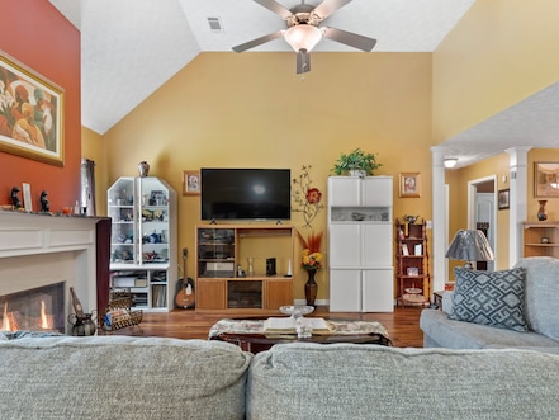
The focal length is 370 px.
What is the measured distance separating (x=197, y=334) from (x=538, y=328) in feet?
9.93

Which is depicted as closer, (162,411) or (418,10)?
(162,411)

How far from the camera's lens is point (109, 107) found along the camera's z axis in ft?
15.9

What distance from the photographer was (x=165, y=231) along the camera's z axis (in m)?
4.99

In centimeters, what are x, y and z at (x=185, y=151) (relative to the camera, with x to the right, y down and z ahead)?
(-131, -80, 526)

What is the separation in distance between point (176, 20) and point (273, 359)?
443 centimetres

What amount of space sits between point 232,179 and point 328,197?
1.33 metres

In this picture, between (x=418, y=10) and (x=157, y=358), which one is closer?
(x=157, y=358)

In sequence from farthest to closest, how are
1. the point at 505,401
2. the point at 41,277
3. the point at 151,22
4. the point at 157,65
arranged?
the point at 157,65 > the point at 151,22 > the point at 41,277 > the point at 505,401

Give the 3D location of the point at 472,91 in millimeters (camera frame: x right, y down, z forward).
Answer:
(2073, -1256, 4007)

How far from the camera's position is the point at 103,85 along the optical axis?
175 inches

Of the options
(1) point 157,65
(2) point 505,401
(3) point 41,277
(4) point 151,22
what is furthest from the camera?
(1) point 157,65

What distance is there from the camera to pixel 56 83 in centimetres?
315

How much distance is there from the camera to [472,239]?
10.3ft

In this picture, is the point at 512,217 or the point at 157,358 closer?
the point at 157,358

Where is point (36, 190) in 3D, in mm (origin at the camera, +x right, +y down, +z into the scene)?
(-1854, -137, 2880)

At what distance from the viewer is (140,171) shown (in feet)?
16.5

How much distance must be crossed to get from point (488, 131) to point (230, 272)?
3603 millimetres

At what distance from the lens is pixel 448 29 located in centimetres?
463

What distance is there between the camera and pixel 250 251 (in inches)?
205

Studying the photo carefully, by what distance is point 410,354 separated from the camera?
0.71m

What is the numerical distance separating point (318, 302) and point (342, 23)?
3.52 metres

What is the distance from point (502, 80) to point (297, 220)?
2.84 meters
